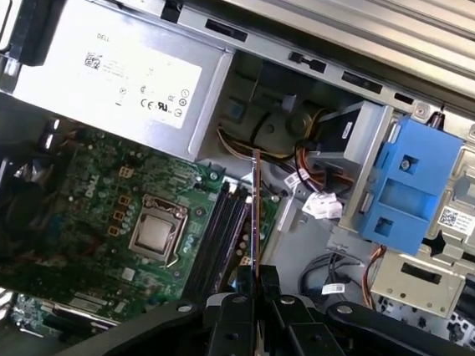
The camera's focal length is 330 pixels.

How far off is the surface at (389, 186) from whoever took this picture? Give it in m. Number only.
0.220
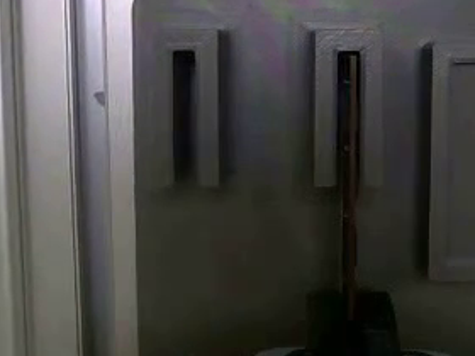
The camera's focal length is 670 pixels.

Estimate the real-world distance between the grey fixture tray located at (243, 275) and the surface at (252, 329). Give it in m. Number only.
0.014
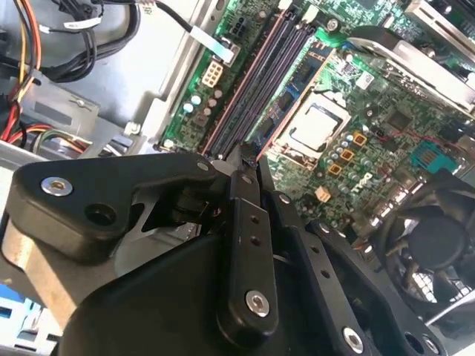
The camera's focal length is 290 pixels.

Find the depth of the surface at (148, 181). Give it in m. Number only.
0.088
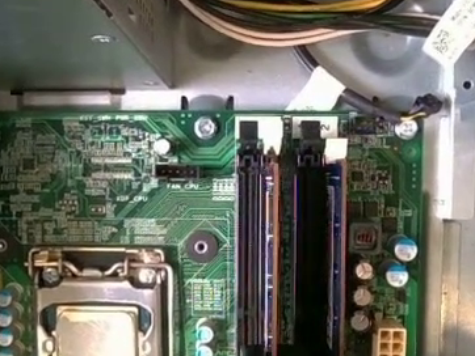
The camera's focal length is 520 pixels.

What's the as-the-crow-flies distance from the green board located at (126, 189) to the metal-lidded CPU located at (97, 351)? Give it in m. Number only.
0.061
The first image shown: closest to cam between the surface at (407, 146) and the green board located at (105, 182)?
surface at (407, 146)
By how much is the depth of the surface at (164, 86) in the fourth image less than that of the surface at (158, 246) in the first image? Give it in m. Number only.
0.175
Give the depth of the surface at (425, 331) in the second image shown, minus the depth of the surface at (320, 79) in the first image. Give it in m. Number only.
-0.040
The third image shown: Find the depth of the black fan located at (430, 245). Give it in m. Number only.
0.226
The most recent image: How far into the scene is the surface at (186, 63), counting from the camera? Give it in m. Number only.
0.199
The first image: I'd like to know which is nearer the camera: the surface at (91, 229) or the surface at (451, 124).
surface at (451, 124)
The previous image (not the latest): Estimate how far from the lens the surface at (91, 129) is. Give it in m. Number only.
0.225
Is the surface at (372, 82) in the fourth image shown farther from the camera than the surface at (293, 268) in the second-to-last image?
yes
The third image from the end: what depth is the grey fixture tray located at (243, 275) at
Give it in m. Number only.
0.174
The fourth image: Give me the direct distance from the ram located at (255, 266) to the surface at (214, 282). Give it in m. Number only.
0.021
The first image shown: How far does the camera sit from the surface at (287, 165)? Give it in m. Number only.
0.364
